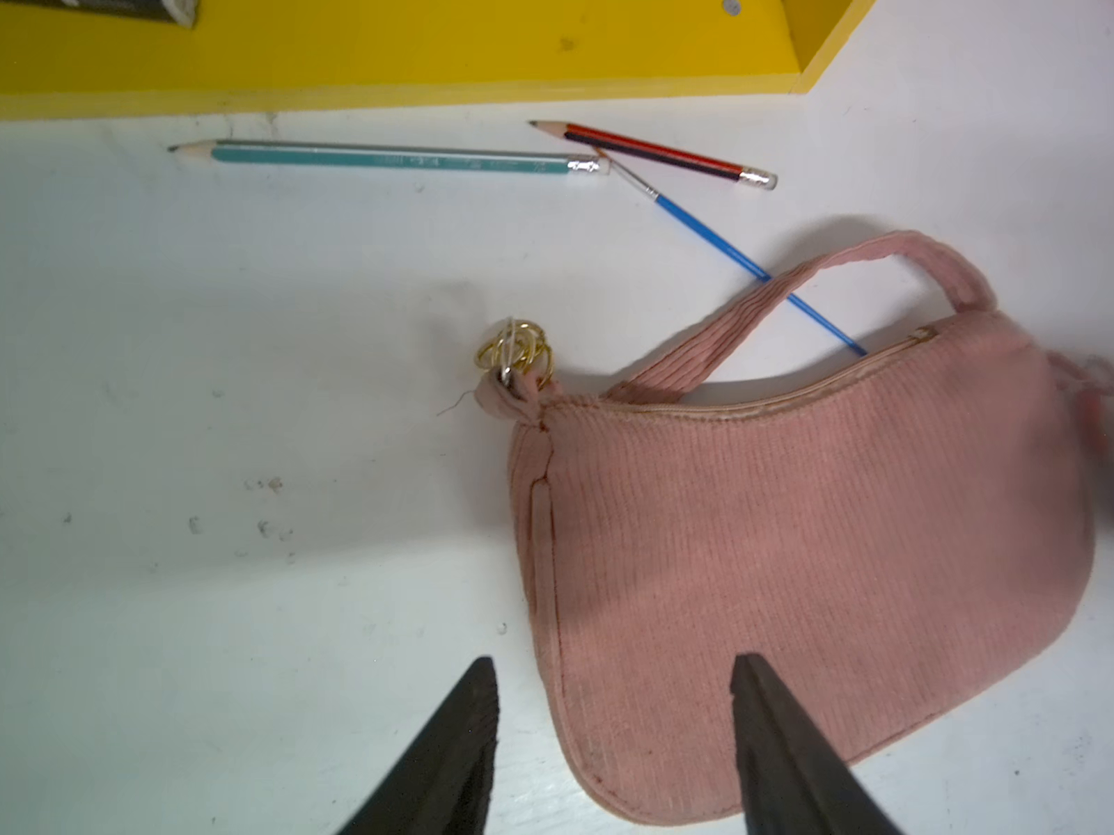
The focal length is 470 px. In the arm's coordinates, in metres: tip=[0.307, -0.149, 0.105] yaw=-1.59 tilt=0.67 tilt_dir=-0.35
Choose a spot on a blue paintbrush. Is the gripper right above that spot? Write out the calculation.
Blue paintbrush: pixel (720, 245)
Where the gripper would land: (577, 608)
Offset right in the image ≈ 0.072 m
Offset up in the image ≈ 0.143 m
Image right, in the arm's axes = (cos(yaw), sin(yaw)) = (cos(-1.59), sin(-1.59)) = (-0.019, -1.000)
Image up, in the arm's axes = (-sin(yaw), cos(yaw)) = (1.000, -0.019)
Move = offset right × image right + offset up × image up = 0.072 × (-0.019, -1.000) + 0.143 × (1.000, -0.019) = (0.142, -0.075) m
Goal = tip + move = (0.307, -0.149) + (0.142, -0.075) = (0.449, -0.224) m
Length of the move = √(0.142² + (-0.075)²) = 0.161 m
Lined up (within 0.02 m)? 0.161 ≥ 0.02, so no
